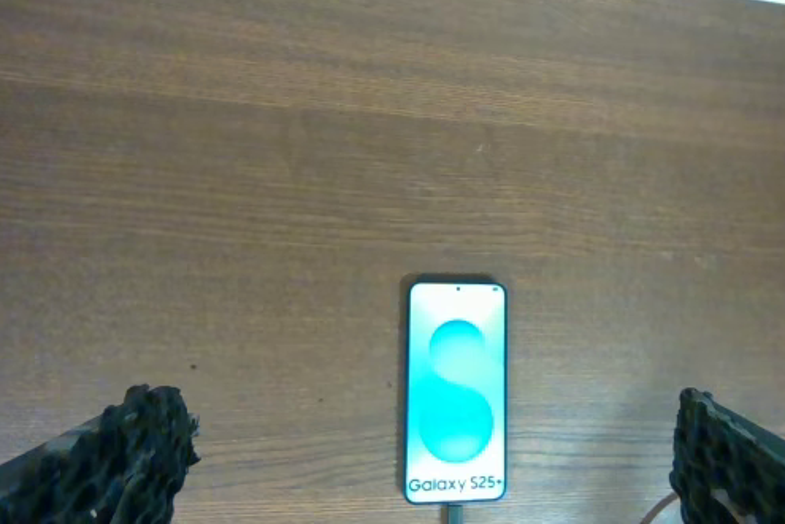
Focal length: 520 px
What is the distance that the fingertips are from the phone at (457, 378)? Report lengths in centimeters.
29.1
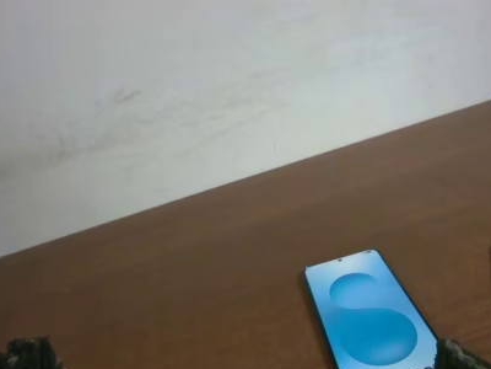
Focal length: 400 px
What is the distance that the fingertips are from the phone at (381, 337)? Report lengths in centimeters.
22.9
